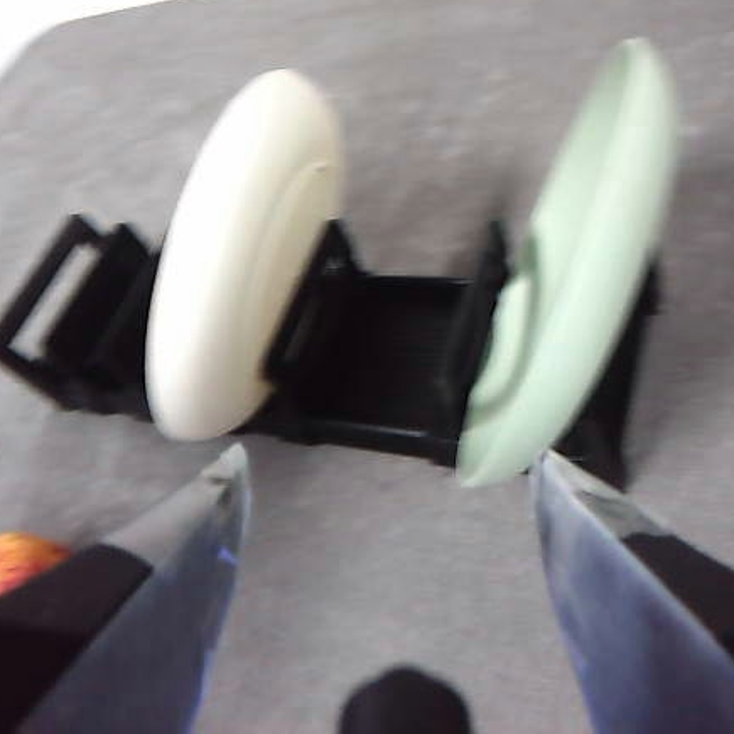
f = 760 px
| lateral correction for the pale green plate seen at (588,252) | right |
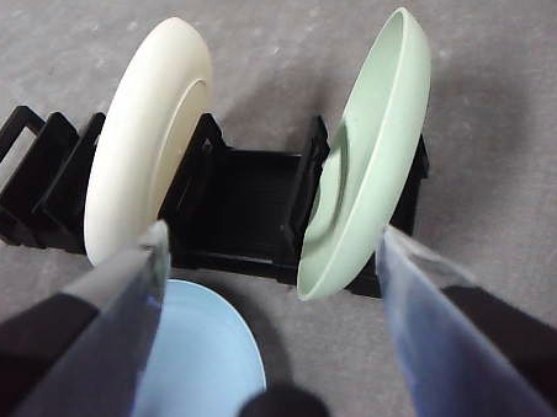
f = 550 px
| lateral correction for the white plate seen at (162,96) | left |
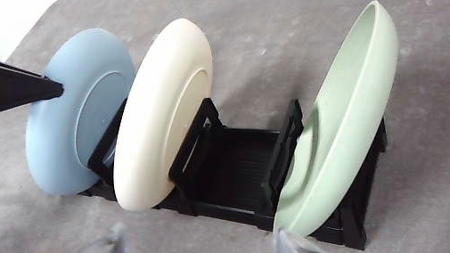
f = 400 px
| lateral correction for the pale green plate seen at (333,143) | right |
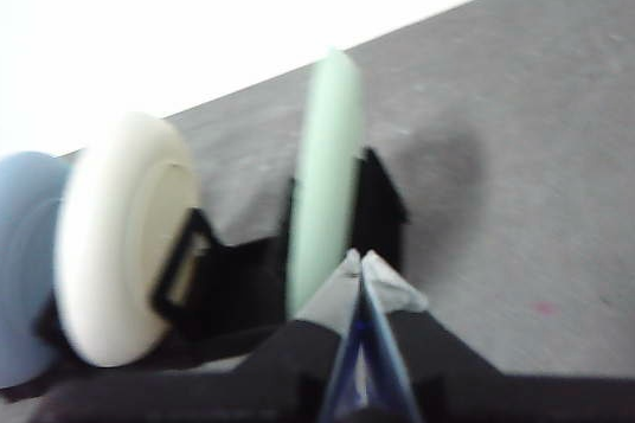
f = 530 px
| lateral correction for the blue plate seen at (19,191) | left |
